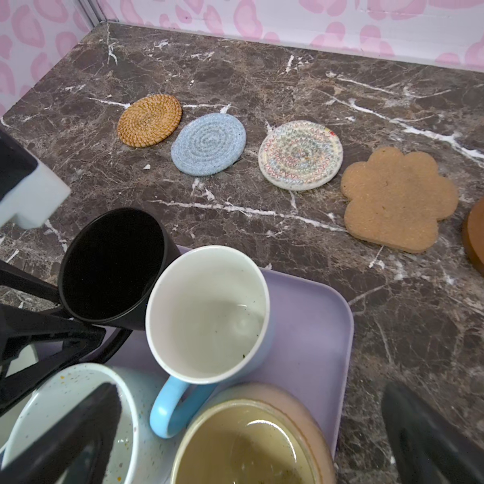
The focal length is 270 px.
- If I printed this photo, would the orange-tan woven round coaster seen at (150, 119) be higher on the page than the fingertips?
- Yes.
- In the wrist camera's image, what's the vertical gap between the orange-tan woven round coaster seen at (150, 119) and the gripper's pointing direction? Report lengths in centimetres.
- Around 5.5 cm up, I think.
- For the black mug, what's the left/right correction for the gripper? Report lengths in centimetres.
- 11.5 cm to the left or so.
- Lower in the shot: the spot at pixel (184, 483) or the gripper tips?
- The spot at pixel (184, 483) is lower in the shot.
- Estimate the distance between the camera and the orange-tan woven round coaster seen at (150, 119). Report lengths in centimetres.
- Approximately 42.6 cm.
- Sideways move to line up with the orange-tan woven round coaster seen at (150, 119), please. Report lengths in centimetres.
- Something like 14.8 cm to the left.
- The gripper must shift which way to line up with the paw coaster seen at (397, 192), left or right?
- Confirmed: right.
